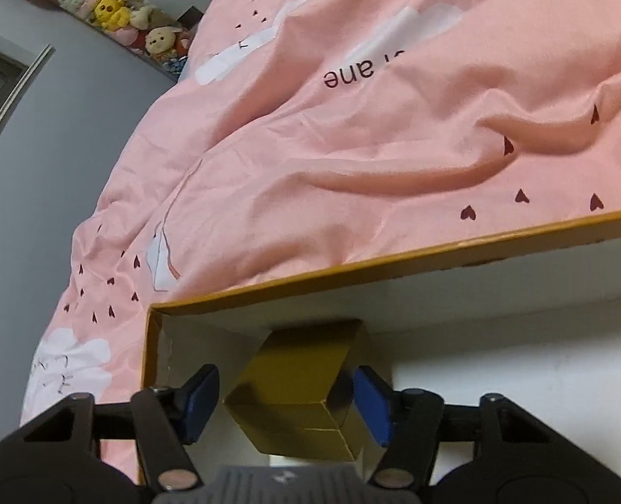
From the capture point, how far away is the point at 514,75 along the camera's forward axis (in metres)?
0.190

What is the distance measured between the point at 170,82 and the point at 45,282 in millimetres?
1228

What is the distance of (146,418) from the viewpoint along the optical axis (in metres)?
0.074

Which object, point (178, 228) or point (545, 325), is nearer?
point (545, 325)

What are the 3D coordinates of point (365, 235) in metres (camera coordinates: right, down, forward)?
(0.034, -0.010, 0.229)

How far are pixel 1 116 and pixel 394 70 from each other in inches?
57.63

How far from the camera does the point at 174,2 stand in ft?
4.698

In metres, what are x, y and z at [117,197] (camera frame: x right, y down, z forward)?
(-0.251, -0.077, 0.438)

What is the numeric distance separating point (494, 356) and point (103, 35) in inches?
78.95

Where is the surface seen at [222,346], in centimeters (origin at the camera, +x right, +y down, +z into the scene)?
(-5.0, 5.4, 20.2)

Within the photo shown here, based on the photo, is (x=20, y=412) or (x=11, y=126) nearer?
(x=20, y=412)

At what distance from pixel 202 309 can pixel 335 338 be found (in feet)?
0.196

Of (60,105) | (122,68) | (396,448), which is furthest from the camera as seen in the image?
(122,68)

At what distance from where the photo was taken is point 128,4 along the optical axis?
1282 mm

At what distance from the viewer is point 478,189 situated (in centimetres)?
21.1

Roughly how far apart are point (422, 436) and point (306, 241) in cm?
16.9

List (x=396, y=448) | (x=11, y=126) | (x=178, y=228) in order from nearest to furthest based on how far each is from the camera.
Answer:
1. (x=396, y=448)
2. (x=178, y=228)
3. (x=11, y=126)

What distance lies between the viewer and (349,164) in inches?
9.56

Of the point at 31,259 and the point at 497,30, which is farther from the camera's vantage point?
the point at 31,259

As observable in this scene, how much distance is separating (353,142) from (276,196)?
0.234ft

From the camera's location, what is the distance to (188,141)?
36.6 cm

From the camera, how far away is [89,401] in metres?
0.074

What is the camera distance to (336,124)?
26.8cm
